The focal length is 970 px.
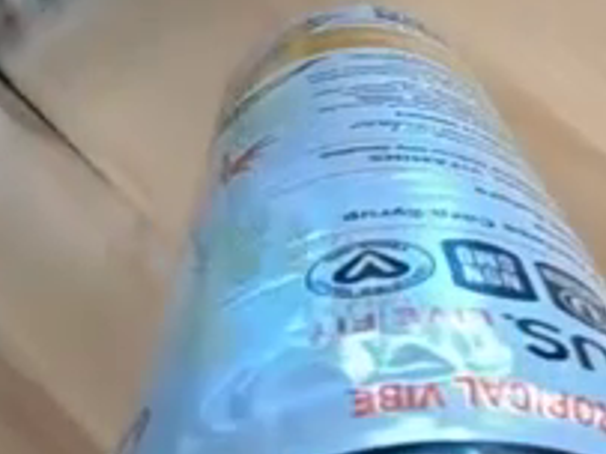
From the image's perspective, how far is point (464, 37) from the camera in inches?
11.62

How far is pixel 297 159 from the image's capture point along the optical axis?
0.113 meters

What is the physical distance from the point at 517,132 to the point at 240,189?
18.2cm

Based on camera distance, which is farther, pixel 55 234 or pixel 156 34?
pixel 55 234

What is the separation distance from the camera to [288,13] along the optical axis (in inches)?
12.20

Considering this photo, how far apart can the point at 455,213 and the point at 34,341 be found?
0.394 m

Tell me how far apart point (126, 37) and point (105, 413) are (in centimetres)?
19.0

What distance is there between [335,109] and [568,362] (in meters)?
0.060

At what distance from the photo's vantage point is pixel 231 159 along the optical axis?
13.1 cm

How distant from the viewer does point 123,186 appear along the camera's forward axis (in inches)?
11.99

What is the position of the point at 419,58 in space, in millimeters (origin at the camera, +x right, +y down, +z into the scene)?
(19, -26, 157)

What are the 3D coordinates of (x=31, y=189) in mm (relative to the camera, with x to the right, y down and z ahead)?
(-133, -17, 482)

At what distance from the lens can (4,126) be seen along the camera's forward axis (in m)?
0.497

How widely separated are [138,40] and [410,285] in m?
0.255

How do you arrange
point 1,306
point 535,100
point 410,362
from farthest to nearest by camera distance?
point 1,306
point 535,100
point 410,362

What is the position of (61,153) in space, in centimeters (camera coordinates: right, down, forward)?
(-11.8, -3.5, 48.6)

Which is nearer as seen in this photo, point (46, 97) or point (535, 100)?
point (535, 100)

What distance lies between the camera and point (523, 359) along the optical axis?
0.071 metres

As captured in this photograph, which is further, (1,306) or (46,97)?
(1,306)

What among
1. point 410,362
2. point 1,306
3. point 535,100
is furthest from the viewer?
point 1,306

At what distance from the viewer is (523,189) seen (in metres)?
0.112

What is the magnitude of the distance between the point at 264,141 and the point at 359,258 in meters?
0.045

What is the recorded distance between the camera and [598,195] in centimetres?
27.1
